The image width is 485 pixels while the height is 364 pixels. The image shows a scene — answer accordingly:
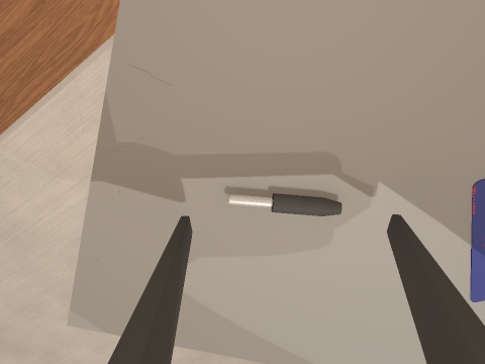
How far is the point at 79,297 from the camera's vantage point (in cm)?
18.0

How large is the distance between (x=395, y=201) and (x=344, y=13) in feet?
0.26

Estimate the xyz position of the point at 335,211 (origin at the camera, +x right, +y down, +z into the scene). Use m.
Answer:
(0.037, 0.012, 0.135)

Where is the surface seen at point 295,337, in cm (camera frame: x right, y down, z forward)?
(3.2, 9.2, 20.1)

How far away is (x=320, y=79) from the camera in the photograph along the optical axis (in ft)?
0.36

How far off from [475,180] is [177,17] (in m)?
0.13

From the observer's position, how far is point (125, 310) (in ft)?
0.61

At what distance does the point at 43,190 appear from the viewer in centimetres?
14.1

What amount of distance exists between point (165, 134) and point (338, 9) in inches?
2.76

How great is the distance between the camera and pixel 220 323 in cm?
19.3

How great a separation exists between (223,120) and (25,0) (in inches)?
33.01

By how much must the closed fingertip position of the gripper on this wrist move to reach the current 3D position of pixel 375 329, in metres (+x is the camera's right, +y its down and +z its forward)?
(0.060, 0.070, 0.066)

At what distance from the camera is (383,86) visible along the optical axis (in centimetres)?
11.1

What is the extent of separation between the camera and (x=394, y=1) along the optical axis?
0.10m

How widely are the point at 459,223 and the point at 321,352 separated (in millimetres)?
119

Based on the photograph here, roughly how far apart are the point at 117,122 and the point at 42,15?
0.81m

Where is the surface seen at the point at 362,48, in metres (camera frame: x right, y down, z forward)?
(0.038, -0.042, 0.105)

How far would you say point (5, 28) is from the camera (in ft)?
2.52

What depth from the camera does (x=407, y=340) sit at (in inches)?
7.94
